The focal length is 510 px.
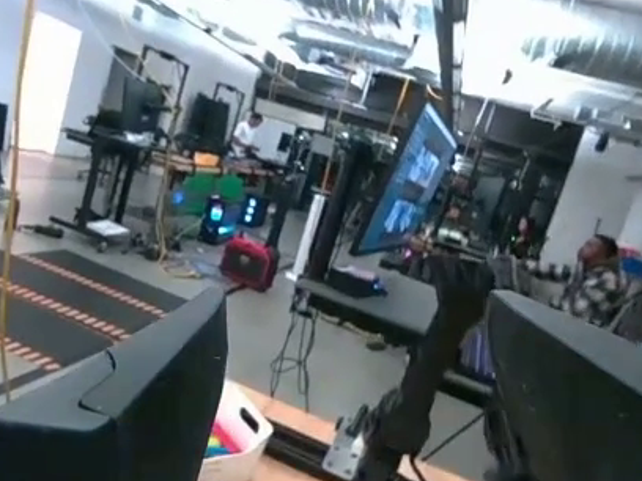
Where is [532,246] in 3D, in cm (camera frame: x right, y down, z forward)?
(205.0, 5.2, 497.0)

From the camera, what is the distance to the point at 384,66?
4.916 metres

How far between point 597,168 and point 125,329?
4.300m

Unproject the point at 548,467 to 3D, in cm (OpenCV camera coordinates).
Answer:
(3.8, 3.8, 8.6)

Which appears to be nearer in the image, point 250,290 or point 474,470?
point 474,470

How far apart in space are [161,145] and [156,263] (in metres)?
1.098

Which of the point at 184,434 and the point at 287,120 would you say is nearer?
the point at 184,434

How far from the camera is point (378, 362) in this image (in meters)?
3.839

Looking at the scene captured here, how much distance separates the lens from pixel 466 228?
390.6 cm

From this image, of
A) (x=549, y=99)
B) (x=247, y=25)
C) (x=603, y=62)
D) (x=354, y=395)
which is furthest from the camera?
(x=247, y=25)

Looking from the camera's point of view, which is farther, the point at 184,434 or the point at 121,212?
the point at 121,212

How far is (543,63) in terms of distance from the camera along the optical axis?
3989mm

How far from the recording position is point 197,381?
8.5 centimetres

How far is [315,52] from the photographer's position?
16.703 ft

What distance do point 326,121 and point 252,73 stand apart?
35.95 inches

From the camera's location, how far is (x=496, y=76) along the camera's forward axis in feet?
15.715

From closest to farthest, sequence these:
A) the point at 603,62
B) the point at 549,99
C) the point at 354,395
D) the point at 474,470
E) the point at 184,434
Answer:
the point at 184,434
the point at 474,470
the point at 354,395
the point at 603,62
the point at 549,99

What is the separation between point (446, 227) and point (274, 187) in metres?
2.080

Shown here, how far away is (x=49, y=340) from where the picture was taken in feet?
8.864

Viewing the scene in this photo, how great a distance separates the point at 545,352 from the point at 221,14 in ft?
18.023

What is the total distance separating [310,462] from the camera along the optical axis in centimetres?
80.0

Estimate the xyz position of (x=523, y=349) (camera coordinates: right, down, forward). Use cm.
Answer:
(3.6, 2.0, 9.2)

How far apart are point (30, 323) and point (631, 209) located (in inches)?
195.20
